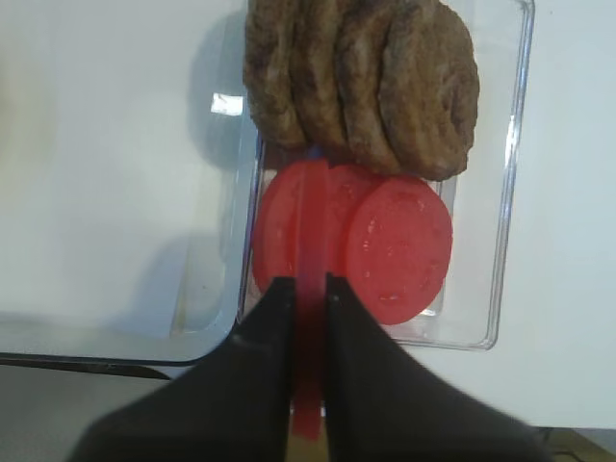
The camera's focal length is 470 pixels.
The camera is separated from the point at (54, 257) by 247 millimeters.
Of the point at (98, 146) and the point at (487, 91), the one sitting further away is the point at (487, 91).
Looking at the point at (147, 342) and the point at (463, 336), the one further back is the point at (463, 336).
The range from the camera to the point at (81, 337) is 247 millimeters.
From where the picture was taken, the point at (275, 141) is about 214 millimeters away.
